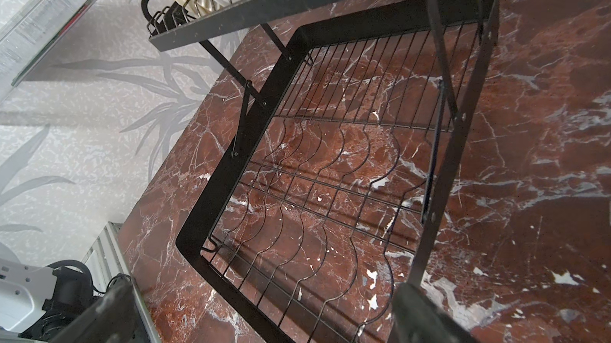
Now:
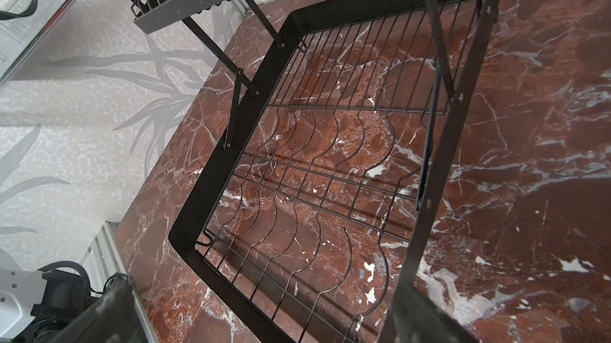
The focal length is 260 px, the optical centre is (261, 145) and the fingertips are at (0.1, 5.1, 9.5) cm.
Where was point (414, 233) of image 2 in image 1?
[419, 246]
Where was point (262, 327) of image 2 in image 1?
[268, 331]
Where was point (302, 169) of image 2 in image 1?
[308, 179]
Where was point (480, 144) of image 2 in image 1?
[480, 160]
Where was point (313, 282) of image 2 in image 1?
[316, 287]
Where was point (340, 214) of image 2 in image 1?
[345, 223]
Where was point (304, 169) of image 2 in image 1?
[310, 179]
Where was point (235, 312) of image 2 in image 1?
[242, 315]
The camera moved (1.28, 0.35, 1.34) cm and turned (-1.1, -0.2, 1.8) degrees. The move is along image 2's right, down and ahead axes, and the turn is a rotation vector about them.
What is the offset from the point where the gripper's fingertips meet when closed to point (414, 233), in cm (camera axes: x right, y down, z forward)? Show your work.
Same point in image 1: (419, 246)
Lens distortion: small
Without the rotation = (419, 246) rotated by (1.1, 0.2, -1.8) degrees = (422, 236)
Parallax in x = 422 - 414 = 8 px, too small to triangulate
Depth ≈ 19.6 cm
Right of the camera ≈ 11.6 cm
Down from the camera ≈ 6.2 cm
Offset = (right, down, depth) - fingertips = (11.6, 6.2, 19.6) - (0.1, 5.1, 9.5) = (11.5, 1.1, 10.1) cm
Would the fingertips close on that exact spot? no
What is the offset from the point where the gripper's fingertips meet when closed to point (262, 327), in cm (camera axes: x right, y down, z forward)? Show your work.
Same point in image 1: (268, 331)
Lens distortion: small
Without the rotation = (268, 331) rotated by (1.1, 0.2, -1.8) degrees = (274, 323)
Parallax in x = 274 - 262 = 12 px
Pixels from centre = 274 - 261 = 13 px
Depth = (focal length * move right - pixels from centre * move ahead) / parallax = (260 * 1.28 - 13 * 1.34) / 12 = (332.8 - 17.42) / 12 = 315.38 / 12 = 26.3 cm
Right of the camera ≈ 0.2 cm
Down from the camera ≈ 17.3 cm
Offset = (right, down, depth) - fingertips = (0.2, 17.3, 26.3) - (0.1, 5.1, 9.5) = (0.1, 12.2, 16.8) cm
Would the fingertips close on that exact spot? no
